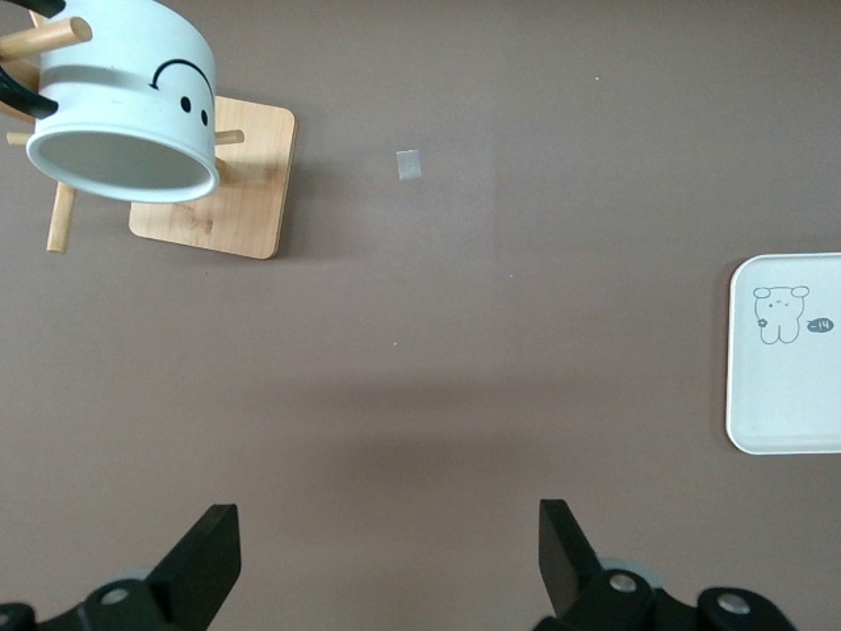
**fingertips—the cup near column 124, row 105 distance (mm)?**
About 242 mm.

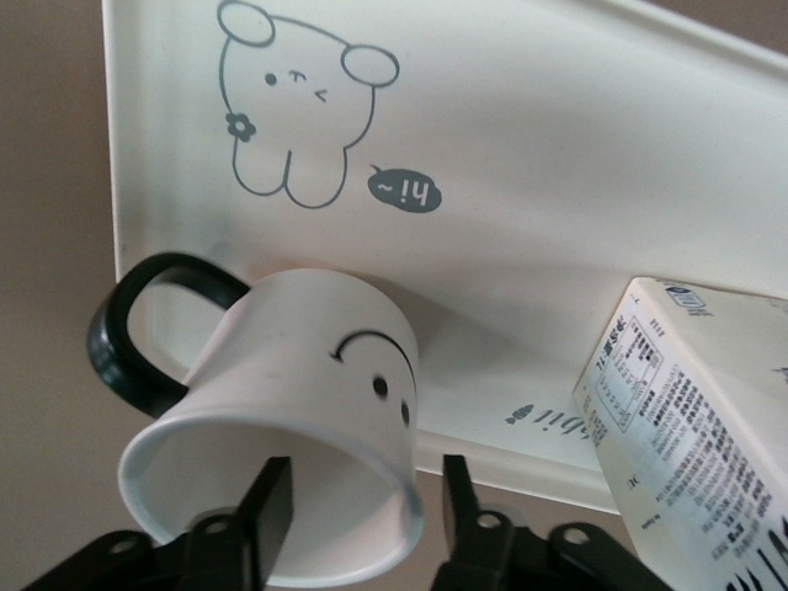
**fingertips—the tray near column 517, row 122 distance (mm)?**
About 134 mm.

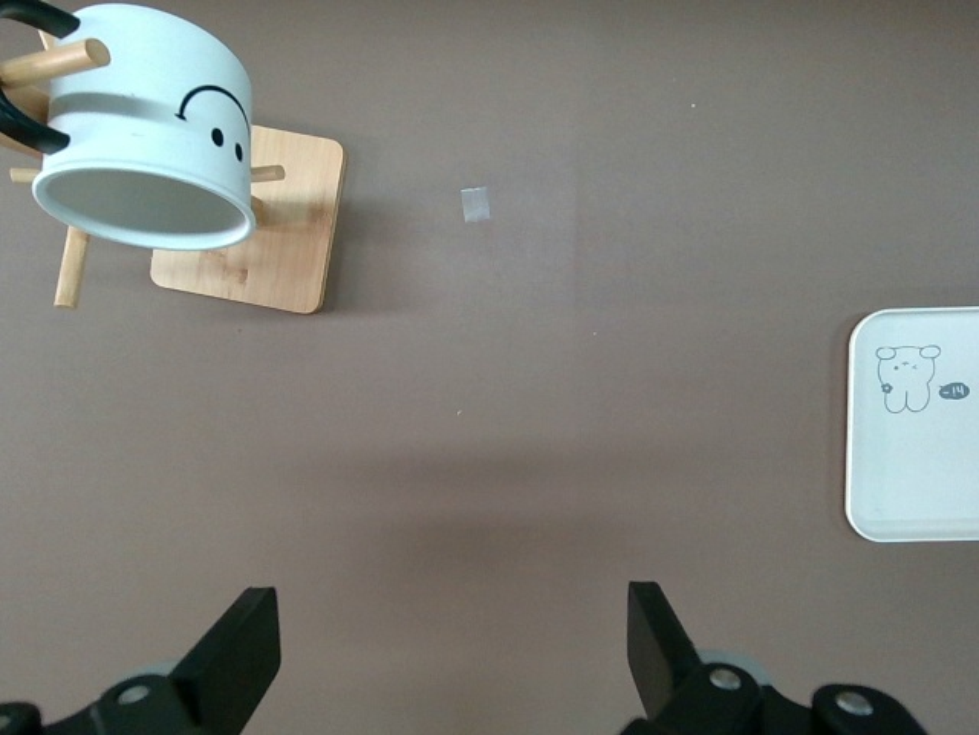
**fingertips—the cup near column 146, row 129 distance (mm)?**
About 241 mm.

